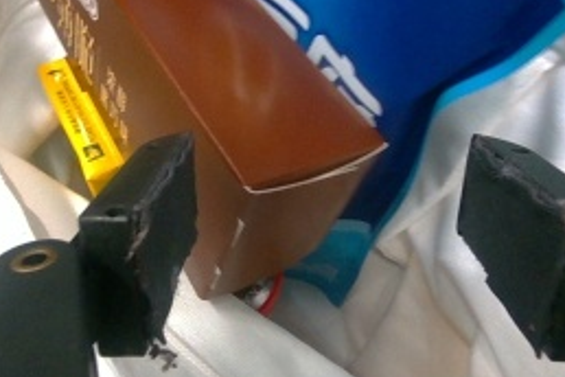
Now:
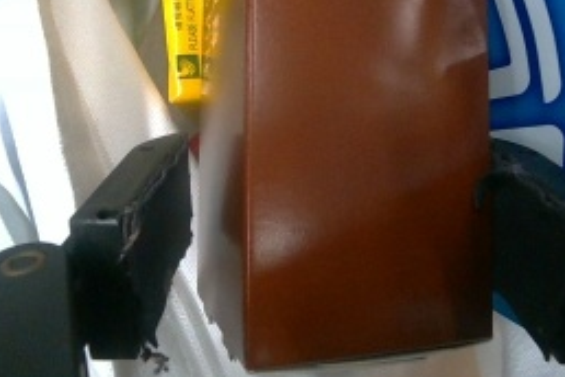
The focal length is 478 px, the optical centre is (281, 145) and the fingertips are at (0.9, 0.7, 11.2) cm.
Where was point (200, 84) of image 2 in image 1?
[107, 160]
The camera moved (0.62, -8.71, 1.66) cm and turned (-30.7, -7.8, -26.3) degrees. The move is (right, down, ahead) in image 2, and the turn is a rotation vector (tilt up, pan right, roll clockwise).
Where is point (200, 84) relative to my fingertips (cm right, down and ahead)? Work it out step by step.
Match in image 1: (107, 160)
Lens distortion: small
With the camera's turn undone = (107, 160) rotated by (30.7, 7.8, 26.3) degrees = (230, -185)
Parallax in y = -185 - 84 = -269 px
Pixels from centre = -185 - 145 = -330 px
Depth = (focal length * move down - pixels from centre * move ahead) / parallax = (478 * (-8.71) - (-330) * 1.66) / (-269) = (-4163.38 - (-547.8)) / (-269) = -3615.58 / (-269) = 13.4 cm
Right of the camera = (x - centre x) * depth / focal length = (200 - 281) * 13.4 / 478 = -2.3 cm
Down from the camera = (y - centre y) * depth / focal length = (84 - 145) * 13.4 / 478 = -1.7 cm
Offset = (right, down, depth) - fingertips = (-2.3, -1.7, 13.4) - (0.9, 0.7, 11.2) = (-3.2, -2.4, 2.2) cm
Is that point where the fingertips would close? no
